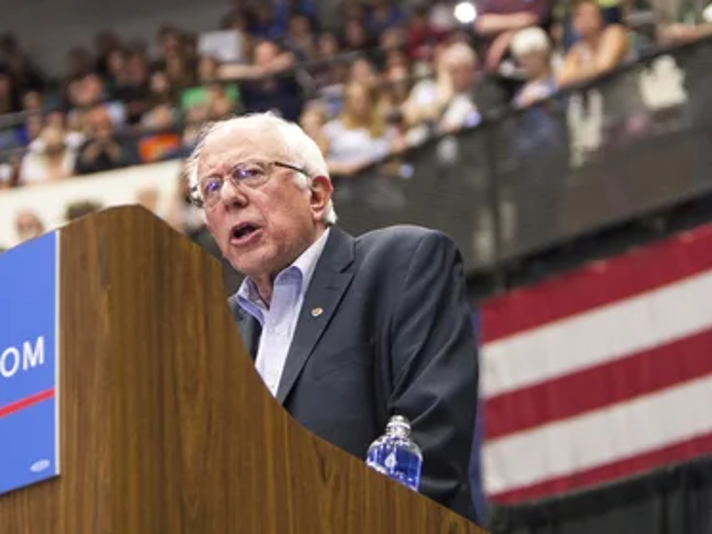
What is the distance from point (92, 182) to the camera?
39.5 feet

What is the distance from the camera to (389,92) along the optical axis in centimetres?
1157

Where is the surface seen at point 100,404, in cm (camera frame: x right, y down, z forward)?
(-32, 18, 251)

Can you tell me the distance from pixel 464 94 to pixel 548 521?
267cm

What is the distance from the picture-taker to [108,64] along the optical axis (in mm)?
16039

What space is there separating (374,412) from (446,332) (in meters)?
0.19

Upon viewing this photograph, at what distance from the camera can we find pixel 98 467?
2482mm

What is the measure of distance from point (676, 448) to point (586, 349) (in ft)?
2.22

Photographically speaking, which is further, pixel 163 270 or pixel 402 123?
pixel 402 123

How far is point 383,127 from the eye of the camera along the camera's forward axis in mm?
11171

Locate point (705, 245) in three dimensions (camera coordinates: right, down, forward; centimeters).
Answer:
(153, -9, 869)

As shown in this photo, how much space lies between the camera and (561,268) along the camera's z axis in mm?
9393

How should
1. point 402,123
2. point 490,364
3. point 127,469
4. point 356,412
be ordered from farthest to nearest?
1. point 402,123
2. point 490,364
3. point 356,412
4. point 127,469

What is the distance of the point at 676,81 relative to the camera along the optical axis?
8.97 meters

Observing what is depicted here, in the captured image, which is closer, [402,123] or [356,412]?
[356,412]

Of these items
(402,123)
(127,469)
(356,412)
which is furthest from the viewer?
(402,123)

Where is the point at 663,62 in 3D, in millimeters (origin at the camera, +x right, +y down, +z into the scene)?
(1401, -934, 9023)

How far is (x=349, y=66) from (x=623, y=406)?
445cm

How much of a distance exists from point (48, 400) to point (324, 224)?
4.36ft

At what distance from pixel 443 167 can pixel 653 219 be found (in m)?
1.16

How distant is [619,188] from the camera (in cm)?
917

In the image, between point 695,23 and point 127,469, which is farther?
point 695,23

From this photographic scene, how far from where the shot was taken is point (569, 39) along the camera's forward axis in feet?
35.7
